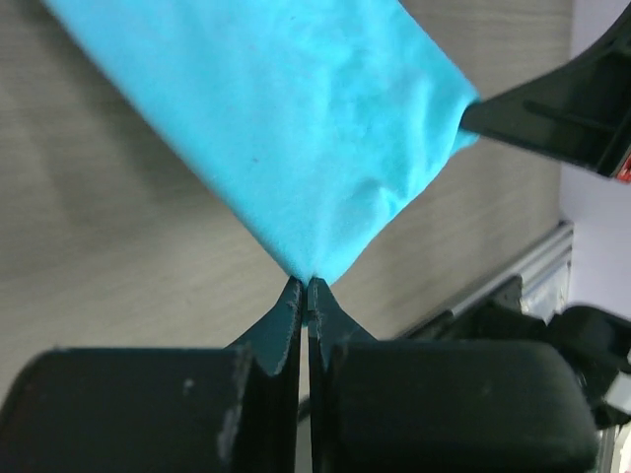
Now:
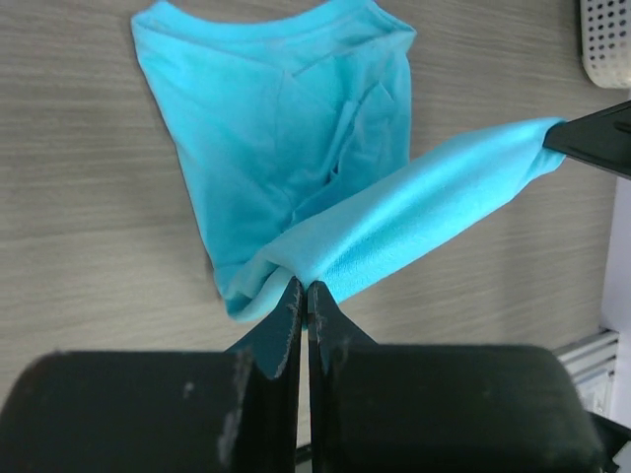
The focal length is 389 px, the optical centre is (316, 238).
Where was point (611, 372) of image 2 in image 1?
[569, 263]
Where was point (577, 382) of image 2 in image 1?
[542, 280]
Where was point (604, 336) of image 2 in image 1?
[562, 228]
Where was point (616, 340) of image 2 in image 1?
[572, 231]
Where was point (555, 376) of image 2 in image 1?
on the gripper
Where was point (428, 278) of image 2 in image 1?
hidden
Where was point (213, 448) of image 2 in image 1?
on the gripper
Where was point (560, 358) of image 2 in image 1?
[528, 257]
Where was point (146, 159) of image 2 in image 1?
out of view
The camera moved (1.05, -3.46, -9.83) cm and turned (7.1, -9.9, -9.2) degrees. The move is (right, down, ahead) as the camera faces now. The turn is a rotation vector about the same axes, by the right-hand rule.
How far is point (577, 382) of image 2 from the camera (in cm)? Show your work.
Match in image 1: (542, 280)
Lens distortion: small
With the camera's turn undone = (542, 280) rotated by (-7.1, 9.9, 9.2) degrees = (636, 386)
Shift in x = 636 - 577 = 59 px
Pixels from centre = 636 - 316 = 320 px
Depth = (focal length × move right - pixels from centre × move ahead) / shift = (389 × 1.05 - 320 × (-9.83)) / 59 = (408.45 - (-3145.6)) / 59 = 3554.05 / 59 = 60.2 cm
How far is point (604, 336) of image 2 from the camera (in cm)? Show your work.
Match in image 1: (562, 228)
Lens distortion: small
With the camera's turn undone = (562, 228) rotated by (-7.1, 9.9, 9.2) degrees = (666, 330)
Shift in x = 666 - 604 = 62 px
Pixels from centre = 666 - 316 = 350 px
Depth = (focal length × move right - pixels from centre × move ahead) / shift = (389 × 1.05 - 350 × (-9.83)) / 62 = (408.45 - (-3440.5)) / 62 = 3848.95 / 62 = 62.1 cm
